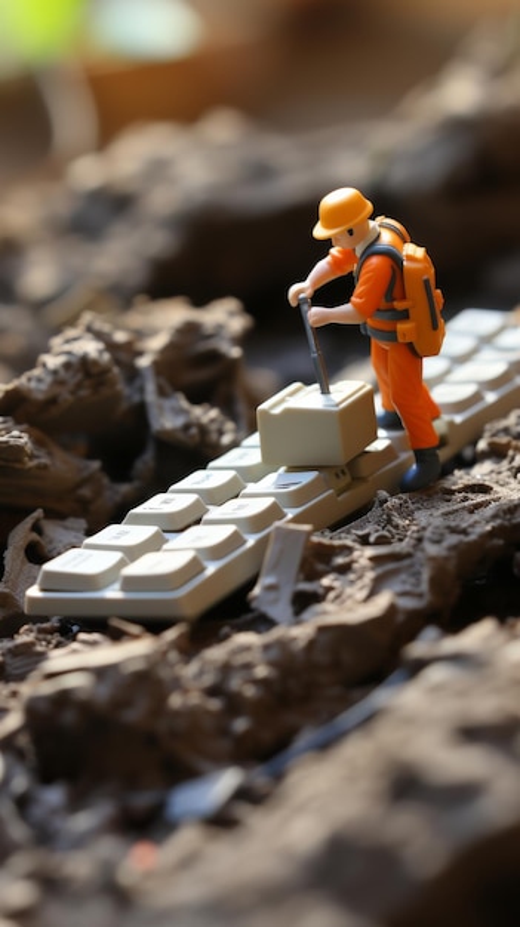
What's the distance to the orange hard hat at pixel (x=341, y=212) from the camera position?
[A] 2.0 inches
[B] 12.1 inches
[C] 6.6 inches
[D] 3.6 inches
[B] 12.1 inches

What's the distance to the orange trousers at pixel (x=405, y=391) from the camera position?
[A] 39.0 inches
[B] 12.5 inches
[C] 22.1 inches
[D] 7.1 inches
[B] 12.5 inches

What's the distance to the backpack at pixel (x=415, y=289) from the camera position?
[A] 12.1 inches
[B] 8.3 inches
[A] 12.1 inches

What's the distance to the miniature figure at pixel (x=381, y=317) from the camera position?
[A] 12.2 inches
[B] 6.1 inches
[A] 12.2 inches

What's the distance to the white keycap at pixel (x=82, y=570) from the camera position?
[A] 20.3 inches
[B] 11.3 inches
[B] 11.3 inches

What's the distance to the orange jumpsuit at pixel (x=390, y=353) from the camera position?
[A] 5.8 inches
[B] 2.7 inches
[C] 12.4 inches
[C] 12.4 inches

